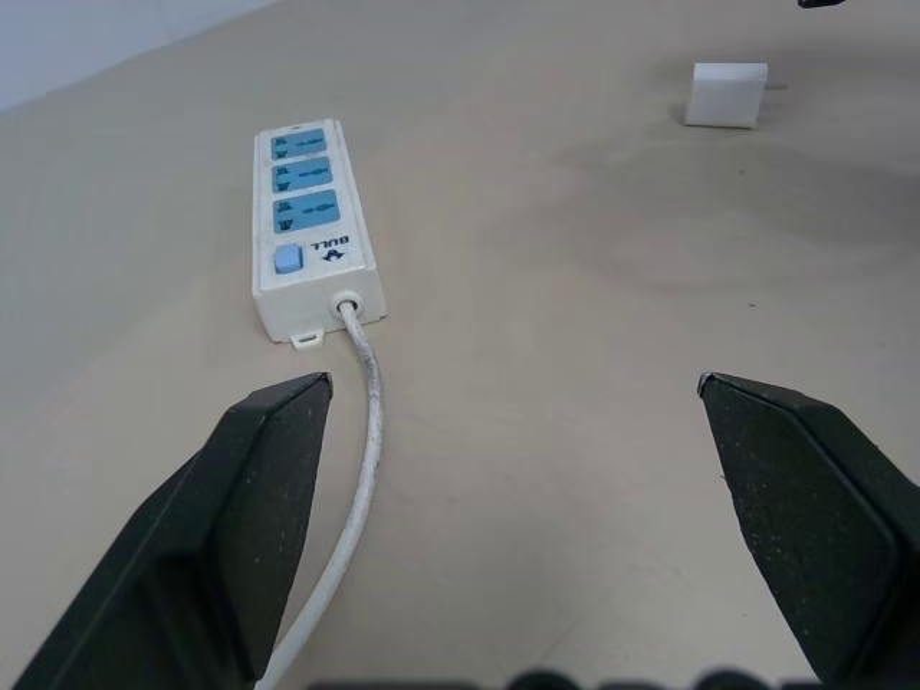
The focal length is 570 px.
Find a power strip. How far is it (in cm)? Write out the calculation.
Position in the image: (314, 265)
Opposite edges: (253, 247), (364, 219)
Apparent size = √((364 − 253)² + (247 − 219)²) = 114 px
Actual size ≈ 5.2 cm
Depth = focal length × actual size ÷ apparent size = 570 × 5.2 ÷ 114 = 26.0 cm
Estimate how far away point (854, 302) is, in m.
0.25
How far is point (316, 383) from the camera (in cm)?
9.7
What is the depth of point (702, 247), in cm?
28.3
